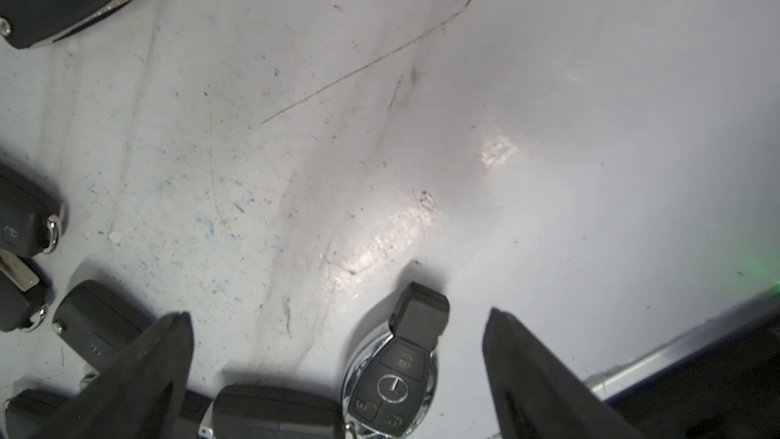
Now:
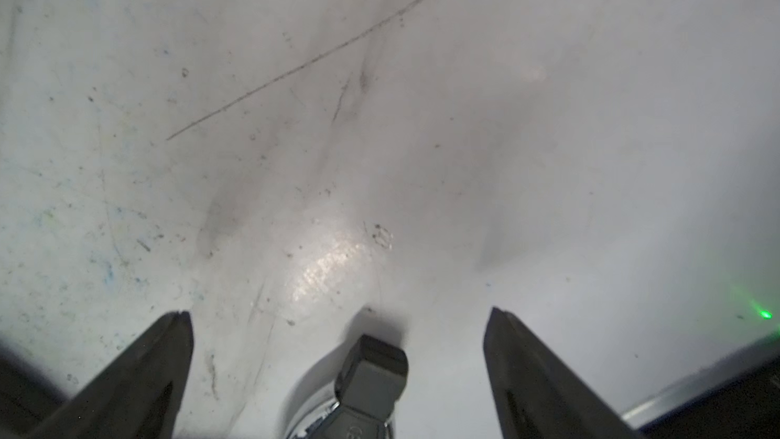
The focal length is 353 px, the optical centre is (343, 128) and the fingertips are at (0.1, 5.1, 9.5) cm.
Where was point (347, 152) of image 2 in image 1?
[400, 132]
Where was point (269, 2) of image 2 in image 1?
[342, 18]
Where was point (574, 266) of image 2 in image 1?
[589, 227]
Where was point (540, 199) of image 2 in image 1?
[558, 170]
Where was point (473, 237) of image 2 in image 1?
[503, 202]
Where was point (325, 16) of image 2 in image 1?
[385, 27]
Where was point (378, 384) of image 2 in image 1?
[425, 319]
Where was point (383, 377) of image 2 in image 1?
[429, 313]
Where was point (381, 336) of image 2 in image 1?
[427, 284]
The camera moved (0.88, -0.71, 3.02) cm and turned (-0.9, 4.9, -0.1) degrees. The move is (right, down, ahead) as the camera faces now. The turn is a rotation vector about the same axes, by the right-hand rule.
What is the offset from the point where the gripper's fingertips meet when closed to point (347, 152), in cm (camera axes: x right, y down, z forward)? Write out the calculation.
In image 1: (400, 132)
Lens distortion: small
Without the rotation = (400, 132) rotated by (0.9, -4.9, 0.1) degrees = (369, 127)
Parallax in y = 127 − 152 = -25 px
Pixels from centre = 127 − 128 = -1 px
Depth = (focal length × move down − pixels from centre × move ahead) / parallax = (353 × (-0.71) − (-1) × 3.02) / (-25) = (-250.63 − (-3.02)) / (-25) = -247.61 / (-25) = 9.9 cm
Right of the camera = (x − centre x) × depth / focal length = (347 − 343) × 9.9 / 353 = 0.1 cm
Down from the camera = (y − centre y) × depth / focal length = (152 − 128) × 9.9 / 353 = 0.7 cm
Offset = (right, down, depth) − fingertips = (0.1, 0.7, 9.9) − (0.1, 5.1, 9.5) = (0.0, -4.4, 0.4) cm
Is that point where the fingertips would close? no
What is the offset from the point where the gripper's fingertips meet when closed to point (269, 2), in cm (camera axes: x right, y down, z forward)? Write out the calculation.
In image 1: (342, 18)
Lens distortion: small
Without the rotation = (342, 18) rotated by (0.9, -4.9, 0.1) degrees = (312, 11)
Parallax in x = 312 − 269 = 43 px
Pixels from centre = 312 − 343 = -31 px
Depth = (focal length × move right − pixels from centre × move ahead) / parallax = (353 × 0.88 − (-31) × 3.02) / 43 = (310.64 − (-93.62)) / 43 = 404.26 / 43 = 9.4 cm
Right of the camera ≈ -2.0 cm
Down from the camera ≈ -3.1 cm
Offset = (right, down, depth) − fingertips = (-2.0, -3.1, 9.4) − (0.1, 5.1, 9.5) = (-2.1, -8.2, -0.1) cm
Is that point where the fingertips would close? no
